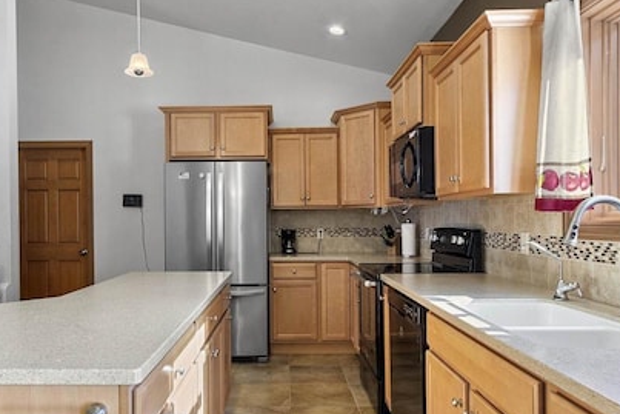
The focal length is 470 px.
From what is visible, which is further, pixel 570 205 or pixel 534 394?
pixel 570 205

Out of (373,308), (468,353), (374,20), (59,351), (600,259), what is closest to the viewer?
(59,351)

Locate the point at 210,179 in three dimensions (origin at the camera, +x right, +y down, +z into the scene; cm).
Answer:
(-89, -24, 407)

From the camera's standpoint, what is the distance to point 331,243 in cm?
490

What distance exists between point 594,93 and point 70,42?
4776 mm

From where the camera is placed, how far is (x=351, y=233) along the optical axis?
4.91 meters

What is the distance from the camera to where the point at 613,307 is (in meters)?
1.77

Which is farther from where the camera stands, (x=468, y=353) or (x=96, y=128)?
(x=96, y=128)

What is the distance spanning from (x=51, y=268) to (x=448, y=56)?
14.5 feet

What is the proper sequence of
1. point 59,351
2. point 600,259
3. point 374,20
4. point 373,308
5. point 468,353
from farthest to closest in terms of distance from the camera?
point 374,20 → point 373,308 → point 600,259 → point 468,353 → point 59,351

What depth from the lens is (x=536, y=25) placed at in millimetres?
2146

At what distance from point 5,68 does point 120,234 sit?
195cm

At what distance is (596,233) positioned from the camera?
1919 mm

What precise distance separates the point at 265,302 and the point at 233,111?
1.74 m

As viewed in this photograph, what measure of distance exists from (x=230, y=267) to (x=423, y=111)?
6.96 ft

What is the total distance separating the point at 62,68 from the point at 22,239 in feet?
6.12

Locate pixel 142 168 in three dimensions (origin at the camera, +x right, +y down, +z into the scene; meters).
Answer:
(-1.78, -0.40, 4.80)

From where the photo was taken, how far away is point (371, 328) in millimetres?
3180

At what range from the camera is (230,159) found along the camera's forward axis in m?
4.20

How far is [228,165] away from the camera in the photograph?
4.10 m

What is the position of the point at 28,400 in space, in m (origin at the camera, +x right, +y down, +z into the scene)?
(-0.64, 0.44, 1.00)

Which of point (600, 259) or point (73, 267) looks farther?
point (73, 267)

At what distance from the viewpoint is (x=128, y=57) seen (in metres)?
4.85
